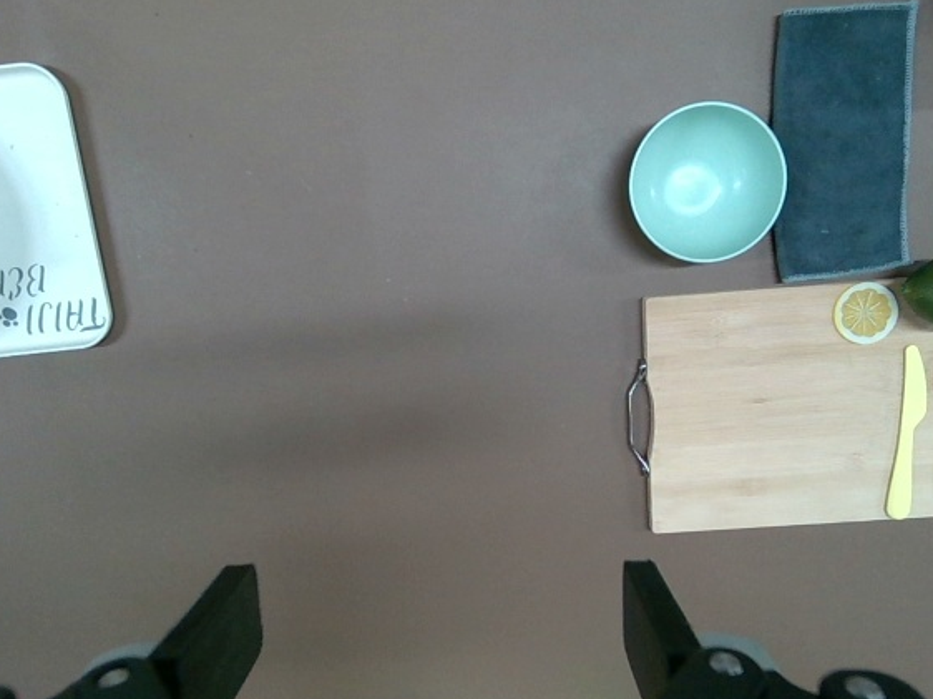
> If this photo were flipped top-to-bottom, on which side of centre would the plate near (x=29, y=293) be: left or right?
Left
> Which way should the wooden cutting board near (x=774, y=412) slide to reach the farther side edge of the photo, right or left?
Left
